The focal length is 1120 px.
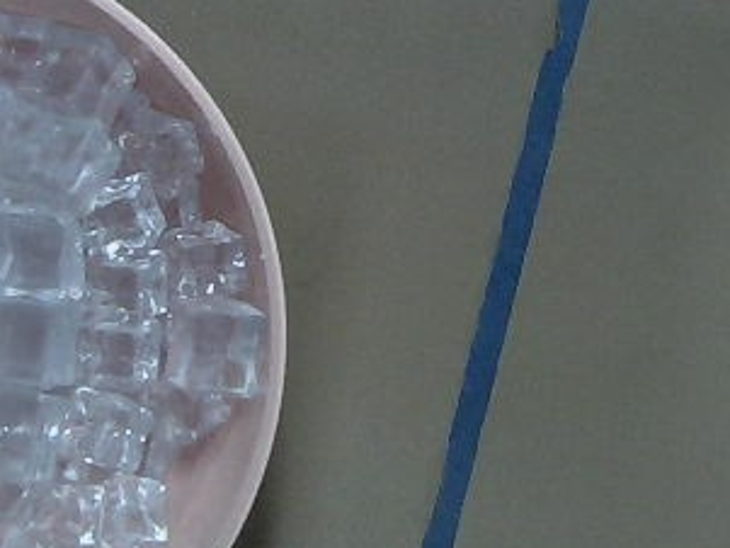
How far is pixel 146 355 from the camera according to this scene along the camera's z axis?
326mm

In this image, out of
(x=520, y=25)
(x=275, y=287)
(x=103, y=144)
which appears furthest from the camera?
(x=520, y=25)

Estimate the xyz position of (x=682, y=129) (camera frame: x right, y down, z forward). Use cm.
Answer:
(10.4, -4.7, 36.0)

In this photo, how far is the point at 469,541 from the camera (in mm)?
375

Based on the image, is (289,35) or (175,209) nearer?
(175,209)

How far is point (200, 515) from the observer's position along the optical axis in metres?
0.325

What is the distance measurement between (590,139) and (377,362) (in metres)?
0.101

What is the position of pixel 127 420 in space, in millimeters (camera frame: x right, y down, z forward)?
(-67, 41, 330)

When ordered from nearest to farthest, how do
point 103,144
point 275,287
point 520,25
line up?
point 275,287 → point 103,144 → point 520,25

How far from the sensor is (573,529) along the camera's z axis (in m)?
0.372

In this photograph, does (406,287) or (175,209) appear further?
(406,287)

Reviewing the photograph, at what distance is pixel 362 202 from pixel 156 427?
9.7 cm

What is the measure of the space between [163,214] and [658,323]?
162 millimetres

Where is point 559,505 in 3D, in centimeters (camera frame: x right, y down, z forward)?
(6.3, 7.5, 37.2)

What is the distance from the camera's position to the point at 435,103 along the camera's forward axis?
364 mm

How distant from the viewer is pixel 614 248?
14.34 inches

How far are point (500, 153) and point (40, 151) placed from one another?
0.470 ft

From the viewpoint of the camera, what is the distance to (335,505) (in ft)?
1.235

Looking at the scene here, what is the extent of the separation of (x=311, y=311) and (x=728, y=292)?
137mm

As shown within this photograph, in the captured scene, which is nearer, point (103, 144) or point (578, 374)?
point (103, 144)

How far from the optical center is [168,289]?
324 millimetres

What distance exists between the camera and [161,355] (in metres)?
0.326

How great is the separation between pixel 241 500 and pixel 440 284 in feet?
0.367
